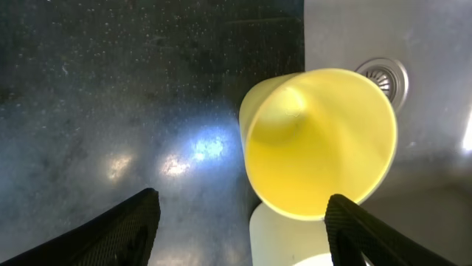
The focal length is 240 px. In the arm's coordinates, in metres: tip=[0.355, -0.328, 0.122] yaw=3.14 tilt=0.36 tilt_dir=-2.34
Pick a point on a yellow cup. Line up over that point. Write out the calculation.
Yellow cup: pixel (293, 122)
Going straight down, the gripper lands at: (208, 153)
Offset right in the picture ≈ 0.067 m
Offset up in the picture ≈ 0.024 m
Picture right, in the arm's axes = (cos(yaw), sin(yaw)) = (cos(3.14), sin(3.14)) = (-1.000, 0.002)
Picture up, in the arm's axes = (-sin(yaw), cos(yaw)) = (-0.002, -1.000)
Move = offset right × picture right + offset up × picture up = 0.067 × (-1.000, 0.002) + 0.024 × (-0.002, -1.000) = (-0.067, -0.024) m
Target = tip + move = (0.355, -0.328) + (-0.067, -0.024) = (0.288, -0.352) m
Distance to move = √((-0.067)² + (-0.024)²) = 0.071 m
Lined up before moving (within 0.02 m)? 0.071 ≥ 0.02, so no
